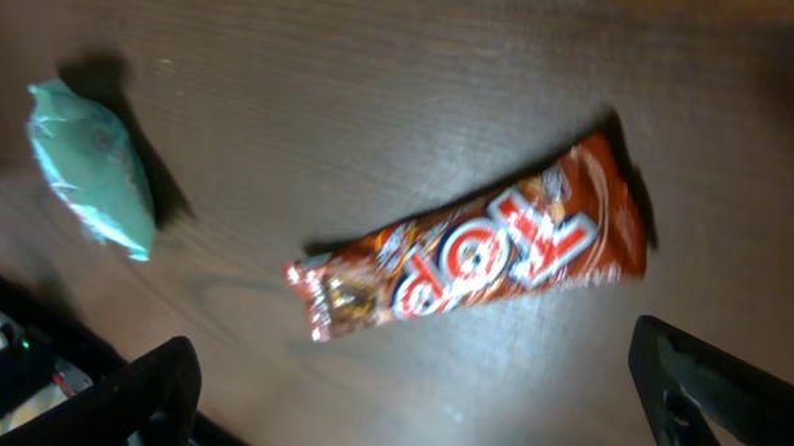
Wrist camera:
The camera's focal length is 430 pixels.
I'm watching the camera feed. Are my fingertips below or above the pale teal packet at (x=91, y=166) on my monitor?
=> Below.
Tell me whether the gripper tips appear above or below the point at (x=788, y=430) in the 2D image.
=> Above.
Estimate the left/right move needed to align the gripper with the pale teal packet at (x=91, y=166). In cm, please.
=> Left by 18.9cm.
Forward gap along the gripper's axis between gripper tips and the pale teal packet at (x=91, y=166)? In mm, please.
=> 169mm.
